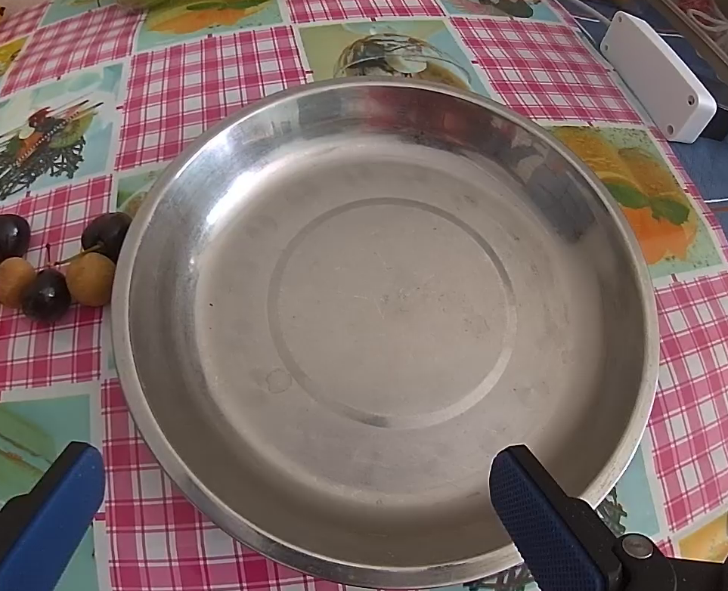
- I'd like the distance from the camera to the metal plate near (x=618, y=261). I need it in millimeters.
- 200 mm
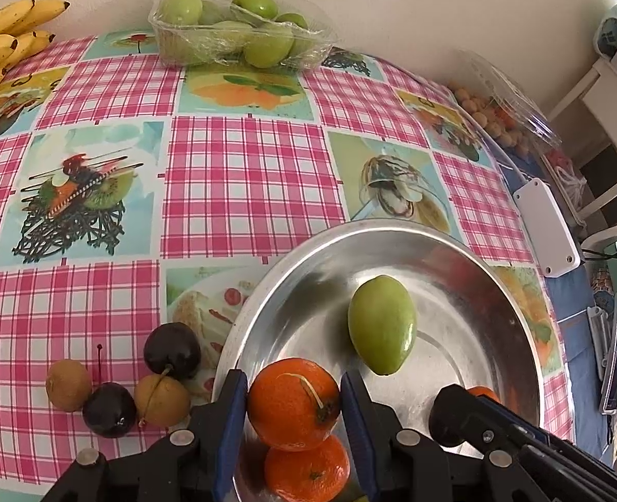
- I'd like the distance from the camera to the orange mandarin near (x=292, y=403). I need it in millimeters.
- 102 mm
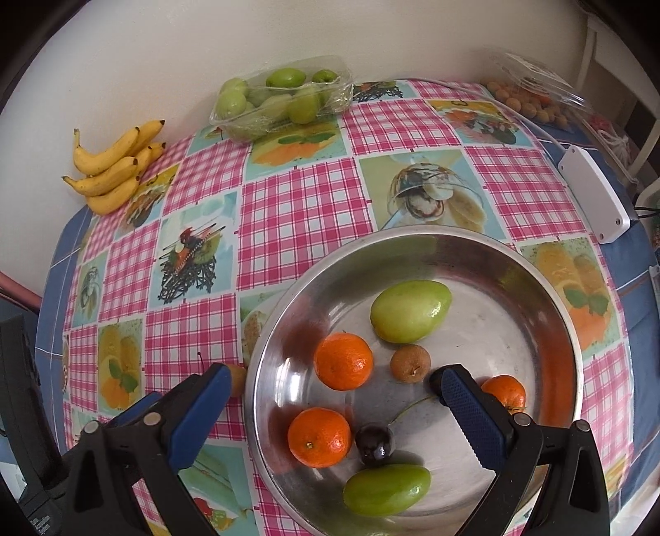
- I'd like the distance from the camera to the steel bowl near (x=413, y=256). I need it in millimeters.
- 173 mm
